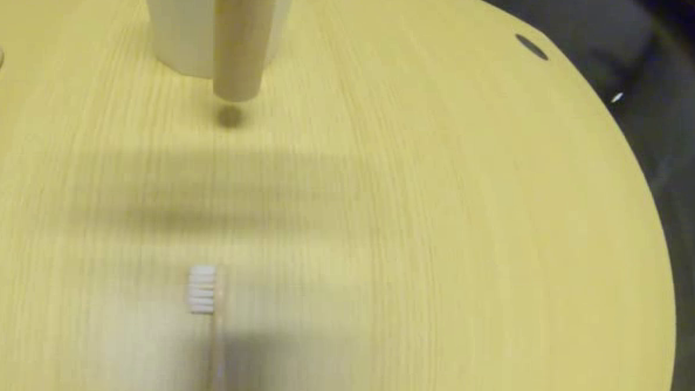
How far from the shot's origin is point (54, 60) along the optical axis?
6.78 inches

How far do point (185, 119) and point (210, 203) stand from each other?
5.6cm

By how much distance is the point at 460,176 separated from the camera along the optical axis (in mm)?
228

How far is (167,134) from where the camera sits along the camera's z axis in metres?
0.169

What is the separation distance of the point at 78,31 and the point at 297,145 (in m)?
0.182

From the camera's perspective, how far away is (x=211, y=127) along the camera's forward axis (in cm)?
18.0

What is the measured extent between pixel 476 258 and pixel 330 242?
8.9 cm

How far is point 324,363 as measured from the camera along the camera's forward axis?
0.464 feet

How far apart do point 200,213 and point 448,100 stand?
0.672ft

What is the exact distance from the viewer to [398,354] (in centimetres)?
15.6

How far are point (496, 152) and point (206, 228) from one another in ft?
0.688

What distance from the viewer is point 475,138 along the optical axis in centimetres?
25.5

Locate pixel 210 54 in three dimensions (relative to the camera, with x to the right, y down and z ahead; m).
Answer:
(-0.063, -0.089, 0.180)

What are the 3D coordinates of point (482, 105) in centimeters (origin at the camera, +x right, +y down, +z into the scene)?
(11.6, -8.6, 28.5)

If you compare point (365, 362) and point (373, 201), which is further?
point (373, 201)

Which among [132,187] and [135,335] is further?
[132,187]

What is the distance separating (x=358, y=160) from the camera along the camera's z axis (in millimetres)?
201

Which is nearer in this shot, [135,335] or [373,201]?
[135,335]

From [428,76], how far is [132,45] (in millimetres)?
206

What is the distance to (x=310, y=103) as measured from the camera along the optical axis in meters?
0.212

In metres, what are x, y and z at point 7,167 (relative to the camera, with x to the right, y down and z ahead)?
(-0.158, -0.028, 0.128)
